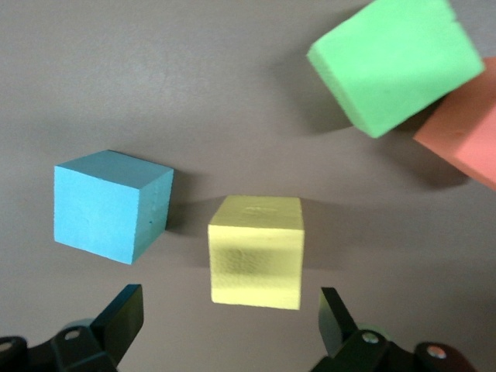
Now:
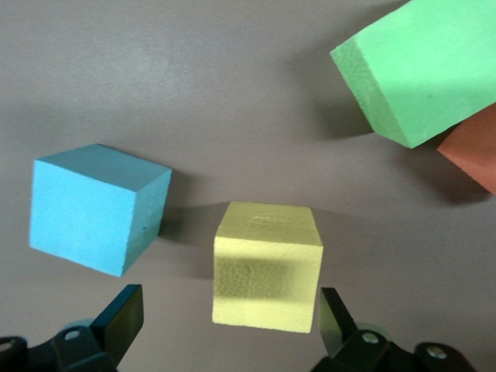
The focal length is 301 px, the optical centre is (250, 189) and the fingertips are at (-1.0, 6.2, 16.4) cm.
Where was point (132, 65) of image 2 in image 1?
[134, 79]
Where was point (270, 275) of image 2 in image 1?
[259, 258]
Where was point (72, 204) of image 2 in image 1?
[87, 203]
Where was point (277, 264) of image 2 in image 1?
[264, 248]
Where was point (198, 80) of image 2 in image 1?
[192, 88]
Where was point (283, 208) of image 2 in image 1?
[273, 199]
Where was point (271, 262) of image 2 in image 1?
[259, 246]
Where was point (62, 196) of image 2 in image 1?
[78, 196]
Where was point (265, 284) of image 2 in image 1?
[255, 266]
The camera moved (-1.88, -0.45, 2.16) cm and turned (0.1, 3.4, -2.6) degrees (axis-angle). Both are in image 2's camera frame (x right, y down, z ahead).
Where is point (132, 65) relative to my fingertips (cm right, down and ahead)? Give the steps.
Match in image 1: (134, 79)
Lens distortion: small
With the camera's turn undone = (134, 79) rotated by (-0.1, -3.4, 2.6) degrees = (118, 71)
Disparity in x = 118 - 132 = -14 px
Pixels from centre = 118 - 250 = -132 px
Depth = (focal length * move right - pixels from centre * move ahead) / disparity = (301 * (-1.88) - (-132) * 2.16) / (-14) = (-565.88 - (-285.12)) / (-14) = -280.76 / (-14) = 20.1 cm
Right of the camera = (x - centre x) * depth / focal length = (132 - 250) * 20.1 / 301 = -7.9 cm
Down from the camera = (y - centre y) * depth / focal length = (65 - 189) * 20.1 / 301 = -8.3 cm
From the fingertips = (right, down, depth) - fingertips = (-7.9, -8.3, 20.1) - (-1.0, 6.2, 16.4) = (-6.9, -14.5, 3.7) cm
Is that point where the fingertips would close? no
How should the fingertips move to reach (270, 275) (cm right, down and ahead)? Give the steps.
Match in image 1: (259, 258)
Lens distortion: small
With the camera's turn undone = (259, 258) rotated by (-0.1, -3.4, 2.6) degrees = (238, 259)
Disparity in x = 238 - 270 = -32 px
Pixels from centre = 238 - 250 = -12 px
Depth = (focal length * move right - pixels from centre * move ahead) / disparity = (301 * (-1.88) - (-12) * 2.16) / (-32) = (-565.88 - (-25.92)) / (-32) = -539.96 / (-32) = 16.9 cm
Right of the camera = (x - centre x) * depth / focal length = (270 - 250) * 16.9 / 301 = 1.1 cm
Down from the camera = (y - centre y) * depth / focal length = (275 - 189) * 16.9 / 301 = 4.8 cm
From the fingertips = (right, down, depth) - fingertips = (1.1, 4.8, 16.9) - (-1.0, 6.2, 16.4) = (2.1, -1.4, 0.5) cm
Is that point where the fingertips would close? maybe
